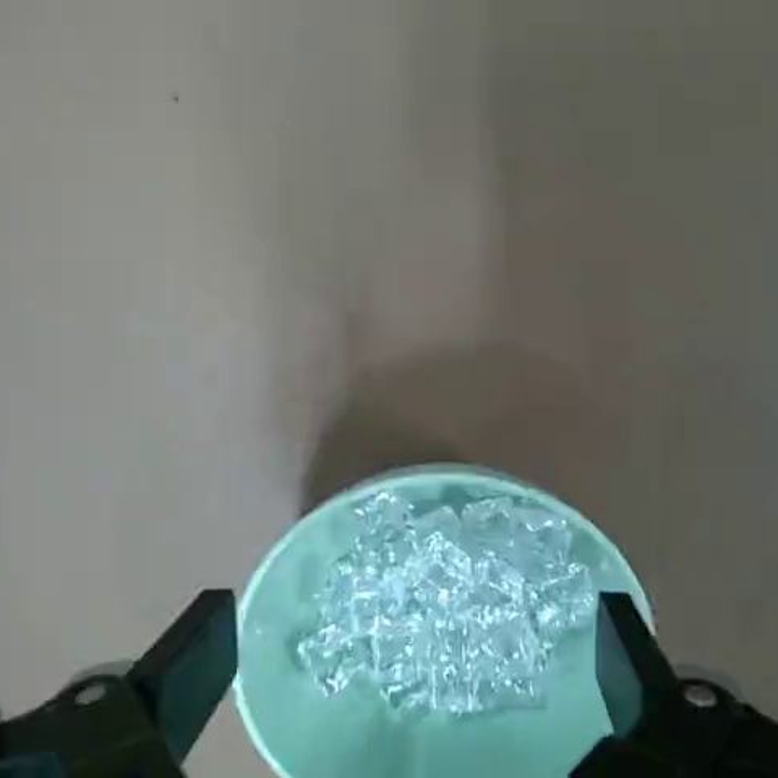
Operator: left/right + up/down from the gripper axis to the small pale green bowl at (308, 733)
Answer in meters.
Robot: 0.044 m to the left, then 0.077 m down
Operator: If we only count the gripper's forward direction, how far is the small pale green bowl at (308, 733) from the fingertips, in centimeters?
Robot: about 5.7 cm
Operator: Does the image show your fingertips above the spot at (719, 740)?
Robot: yes
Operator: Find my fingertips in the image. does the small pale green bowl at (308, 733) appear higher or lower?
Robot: lower
